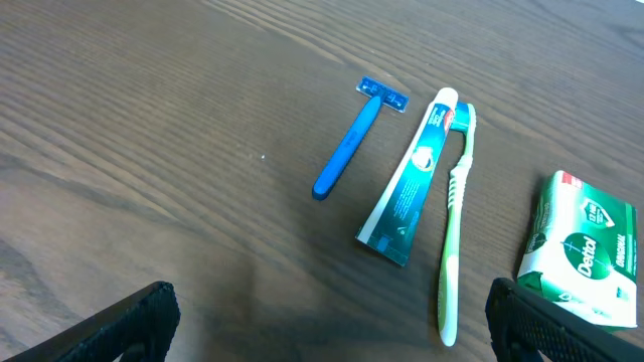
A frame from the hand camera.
1. From which side should air be blown at the green soap pack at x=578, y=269 to move it toward the photo's middle, right or left?
Right
2. If the green soap pack were pushed sideways toward the image's nearest edge, would it go right or left?
Right
